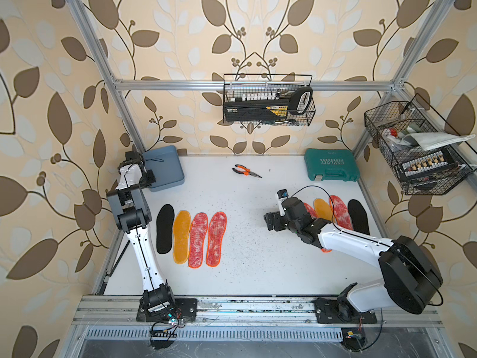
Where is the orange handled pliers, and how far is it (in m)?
(247, 172), 1.143 m
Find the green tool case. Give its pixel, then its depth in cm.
(322, 164), 112.9 cm
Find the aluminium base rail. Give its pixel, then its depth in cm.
(88, 310), 76.4 cm
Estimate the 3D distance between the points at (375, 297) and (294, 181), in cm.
64.2
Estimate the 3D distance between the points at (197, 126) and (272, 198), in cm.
52.0
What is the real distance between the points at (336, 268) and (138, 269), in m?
0.700
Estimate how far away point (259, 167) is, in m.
1.170
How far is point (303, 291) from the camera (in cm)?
80.5
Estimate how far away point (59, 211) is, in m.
0.677
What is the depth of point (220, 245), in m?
0.905
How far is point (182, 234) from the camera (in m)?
0.933
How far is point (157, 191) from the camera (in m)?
1.087
